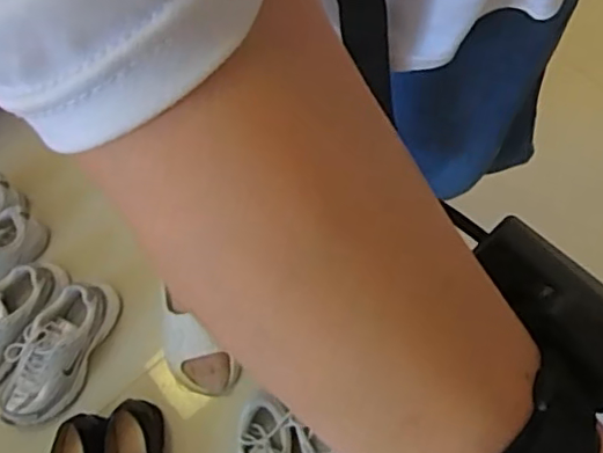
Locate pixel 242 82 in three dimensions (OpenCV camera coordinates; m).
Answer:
(-0.012, -0.029, 0.137)

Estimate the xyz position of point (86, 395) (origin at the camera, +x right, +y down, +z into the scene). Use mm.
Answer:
(-333, 262, 1071)

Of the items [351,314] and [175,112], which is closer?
[175,112]

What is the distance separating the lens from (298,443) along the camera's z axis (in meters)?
0.964

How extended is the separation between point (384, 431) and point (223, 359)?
92.7cm

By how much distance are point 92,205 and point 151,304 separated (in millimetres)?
204

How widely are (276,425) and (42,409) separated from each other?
357 mm

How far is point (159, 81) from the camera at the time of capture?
5.15 inches

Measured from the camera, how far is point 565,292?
208 millimetres

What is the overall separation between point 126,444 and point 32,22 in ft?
3.093

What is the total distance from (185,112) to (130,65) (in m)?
0.014

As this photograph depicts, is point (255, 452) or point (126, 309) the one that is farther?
point (126, 309)

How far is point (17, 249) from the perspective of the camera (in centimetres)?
111.3

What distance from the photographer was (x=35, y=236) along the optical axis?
1128 mm

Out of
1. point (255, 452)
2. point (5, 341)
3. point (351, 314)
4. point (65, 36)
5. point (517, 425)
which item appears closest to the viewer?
point (65, 36)

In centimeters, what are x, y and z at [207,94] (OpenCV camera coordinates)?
(-1.9, -2.6, 13.5)

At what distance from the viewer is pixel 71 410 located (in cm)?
106.3

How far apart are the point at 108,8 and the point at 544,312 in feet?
0.493

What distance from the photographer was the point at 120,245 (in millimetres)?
1165

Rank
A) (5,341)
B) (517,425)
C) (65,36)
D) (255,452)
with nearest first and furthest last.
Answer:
(65,36), (517,425), (255,452), (5,341)

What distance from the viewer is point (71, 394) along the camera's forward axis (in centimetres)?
106.2

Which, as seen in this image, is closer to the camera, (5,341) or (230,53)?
(230,53)

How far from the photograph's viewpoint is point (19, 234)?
111.8cm
